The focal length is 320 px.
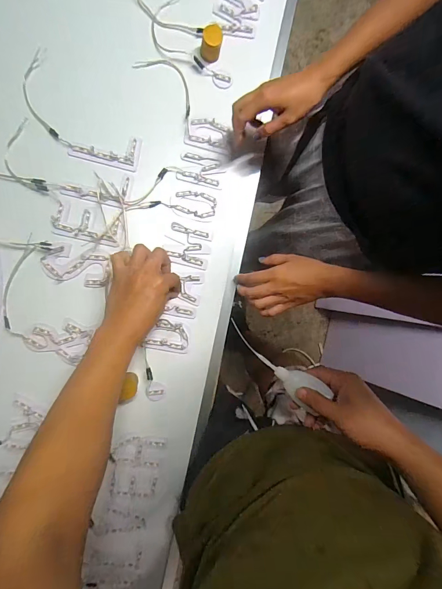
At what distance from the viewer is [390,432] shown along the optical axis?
0.372 meters

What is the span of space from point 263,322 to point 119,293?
93.0cm

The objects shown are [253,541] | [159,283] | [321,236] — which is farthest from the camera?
[321,236]

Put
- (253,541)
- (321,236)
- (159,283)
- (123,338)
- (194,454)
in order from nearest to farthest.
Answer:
(253,541)
(123,338)
(159,283)
(321,236)
(194,454)

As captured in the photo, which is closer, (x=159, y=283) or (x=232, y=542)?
(x=232, y=542)

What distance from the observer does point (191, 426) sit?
22.09 inches

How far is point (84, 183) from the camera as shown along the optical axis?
20.86 inches

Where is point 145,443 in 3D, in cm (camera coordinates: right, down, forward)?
(-12.8, 25.1, 54.9)

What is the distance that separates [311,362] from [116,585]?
1.020 m

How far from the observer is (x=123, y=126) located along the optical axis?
541 mm

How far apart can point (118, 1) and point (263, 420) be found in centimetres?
74.8

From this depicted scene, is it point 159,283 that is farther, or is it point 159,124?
point 159,124

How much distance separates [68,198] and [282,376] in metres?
0.433

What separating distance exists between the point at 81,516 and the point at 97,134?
0.528 meters

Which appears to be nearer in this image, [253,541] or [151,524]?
[253,541]

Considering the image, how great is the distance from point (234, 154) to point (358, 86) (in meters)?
0.242

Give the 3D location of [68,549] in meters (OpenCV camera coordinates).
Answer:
(-0.128, 0.214, 0.272)

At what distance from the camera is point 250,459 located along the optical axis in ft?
1.526

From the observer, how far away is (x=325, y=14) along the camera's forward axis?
1.357 metres

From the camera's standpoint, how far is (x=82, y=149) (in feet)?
1.741

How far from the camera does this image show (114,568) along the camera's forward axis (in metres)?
0.542

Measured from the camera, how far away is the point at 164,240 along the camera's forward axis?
55.1cm

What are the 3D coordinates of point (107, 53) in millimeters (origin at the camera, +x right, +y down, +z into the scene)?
(-189, -402, 541)
